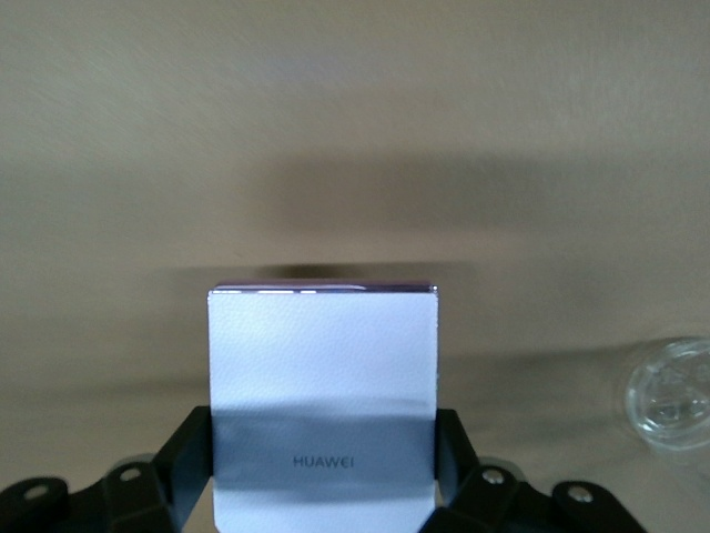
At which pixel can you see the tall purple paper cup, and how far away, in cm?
There isn't a tall purple paper cup in this view.
Depth of the cup from the viewer? Answer in a sentence.
I'd estimate 21.6 cm.
